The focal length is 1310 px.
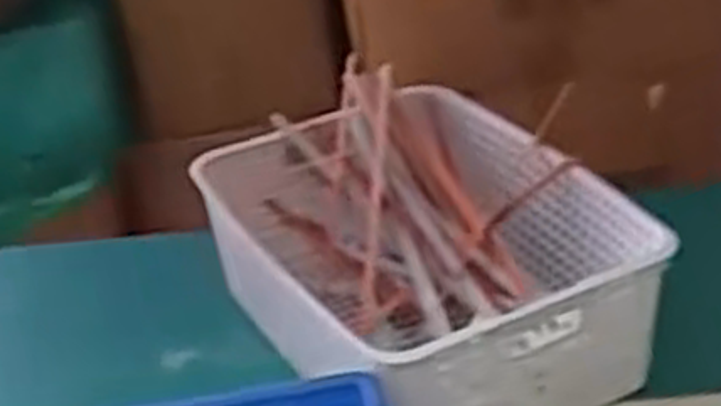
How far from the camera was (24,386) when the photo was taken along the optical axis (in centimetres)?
120.9

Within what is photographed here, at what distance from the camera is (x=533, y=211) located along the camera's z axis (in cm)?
106.7

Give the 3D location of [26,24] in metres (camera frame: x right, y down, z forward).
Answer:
(-0.525, -0.280, 2.022)

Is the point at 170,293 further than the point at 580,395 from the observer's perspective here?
Yes

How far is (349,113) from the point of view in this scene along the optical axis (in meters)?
1.181

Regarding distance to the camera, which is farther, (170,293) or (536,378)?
(170,293)

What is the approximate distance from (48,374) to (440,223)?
0.394 m

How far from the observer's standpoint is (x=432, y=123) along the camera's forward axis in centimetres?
119.1

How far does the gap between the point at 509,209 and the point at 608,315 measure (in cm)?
13.9

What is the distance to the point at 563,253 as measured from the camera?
108.2cm

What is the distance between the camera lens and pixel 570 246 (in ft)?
3.543

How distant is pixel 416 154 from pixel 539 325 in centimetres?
27.8

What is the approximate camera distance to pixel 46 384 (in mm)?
1201

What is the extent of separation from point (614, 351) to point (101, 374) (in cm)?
46.6

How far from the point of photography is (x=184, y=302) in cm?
117.2

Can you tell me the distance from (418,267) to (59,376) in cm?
37.3

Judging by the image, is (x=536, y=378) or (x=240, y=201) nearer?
(x=536, y=378)

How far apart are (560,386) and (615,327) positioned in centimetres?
5.9

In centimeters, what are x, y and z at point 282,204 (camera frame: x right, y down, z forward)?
(-7.0, 0.1, 117.3)

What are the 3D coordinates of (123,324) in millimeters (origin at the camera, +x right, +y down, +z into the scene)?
(-217, 111, 1193)

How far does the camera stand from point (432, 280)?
102.8 cm
